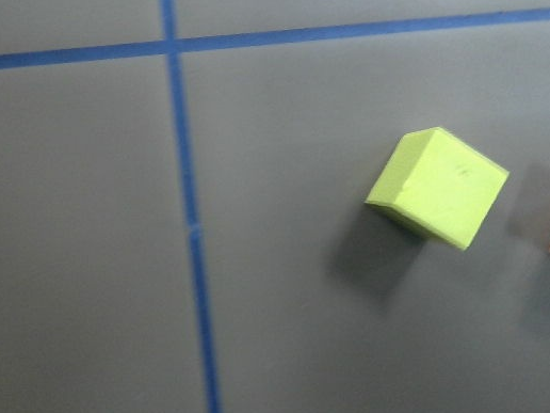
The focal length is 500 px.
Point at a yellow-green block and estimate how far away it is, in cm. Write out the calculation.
Pixel: (437, 186)
Edge pixels: (391, 158), (486, 213)
Size in pixels = sqrt((486 - 391)^2 + (213 - 158)^2) = 110 px
Real size ≈ 7.8 cm
Depth = focal length * real size / size in pixels = 500 * 7.8 / 110 = 35.5 cm
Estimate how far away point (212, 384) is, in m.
0.366
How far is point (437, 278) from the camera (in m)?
0.393
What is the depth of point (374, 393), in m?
0.385
